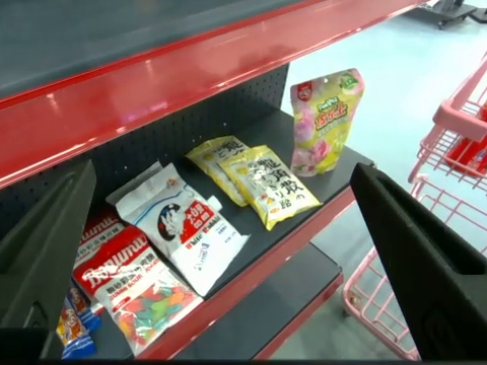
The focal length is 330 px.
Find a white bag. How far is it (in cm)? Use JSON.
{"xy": [180, 228], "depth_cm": 56.0}
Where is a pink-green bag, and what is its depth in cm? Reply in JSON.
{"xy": [329, 121], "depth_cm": 64.4}
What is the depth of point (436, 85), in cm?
198.6
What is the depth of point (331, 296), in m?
1.008
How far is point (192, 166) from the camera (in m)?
0.716
